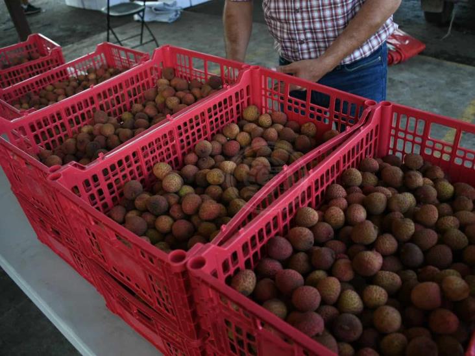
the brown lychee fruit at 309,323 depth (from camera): 80 cm
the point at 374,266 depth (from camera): 88 cm
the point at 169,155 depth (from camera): 111 cm
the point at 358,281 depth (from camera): 88 cm
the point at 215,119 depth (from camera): 118 cm
